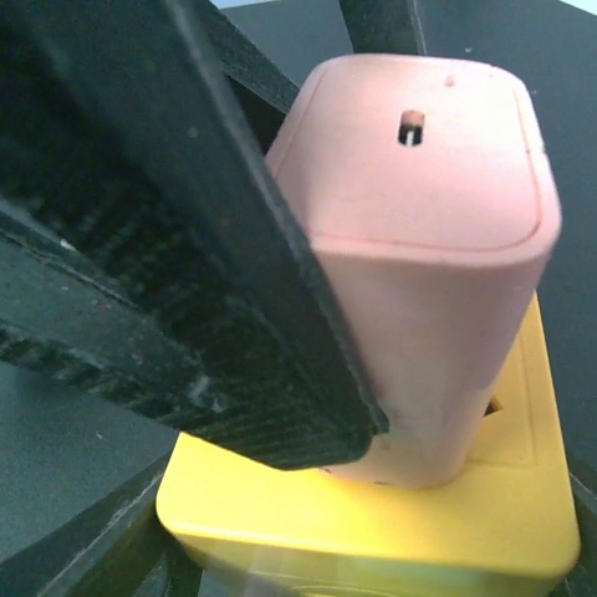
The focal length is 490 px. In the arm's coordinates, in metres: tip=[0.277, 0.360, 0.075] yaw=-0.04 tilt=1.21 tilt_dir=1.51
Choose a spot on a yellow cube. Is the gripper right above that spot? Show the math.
Yellow cube: pixel (493, 534)
Going straight down, the gripper lands at: (364, 469)
Gap right in the picture ≈ 0.017 m
Gap up in the picture ≈ -0.019 m
Picture right, in the arm's axes = (cos(yaw), sin(yaw)) = (cos(-0.04), sin(-0.04)) = (0.999, -0.040)
Picture up, in the arm's axes = (-sin(yaw), cos(yaw)) = (0.040, 0.999)
Move = gap right * picture right + gap up * picture up = 0.017 * (0.999, -0.040) + (-0.019) * (0.040, 0.999) = (0.016, -0.020) m
Target = tip + move = (0.277, 0.360) + (0.016, -0.020) = (0.293, 0.340) m
Distance to move = sqrt(0.016^2 + (-0.020)^2) = 0.026 m
Lined up (within 0.02 m)? 0.026 >= 0.02, so no
